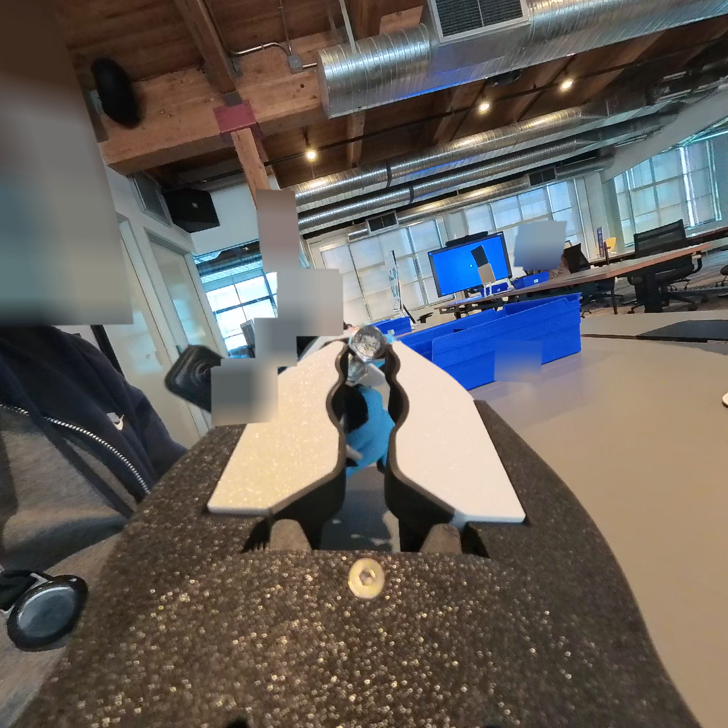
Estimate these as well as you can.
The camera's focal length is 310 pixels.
Q: How much farther into the scene does the spot at 685,31 lie than the spot at 708,674?
(A) 733.6cm (B) 360.6cm
A: B
Q: Find the depth of the spot at 323,448.
(A) 3.9cm (B) 7.7cm
A: B
Q: Looking at this photo, is the spot at 86,426 farther from the camera than the spot at 527,505?
(A) Yes (B) No
A: A
Q: Which of the two, the spot at 423,529 or the spot at 406,34, is further from the camera?
(A) the spot at 406,34 (B) the spot at 423,529
A: A
Q: Any idea how far the spot at 527,505 is from the spot at 685,31?
(A) 325.1cm (B) 671.6cm (C) 1387.4cm (D) 2865.8cm
A: B
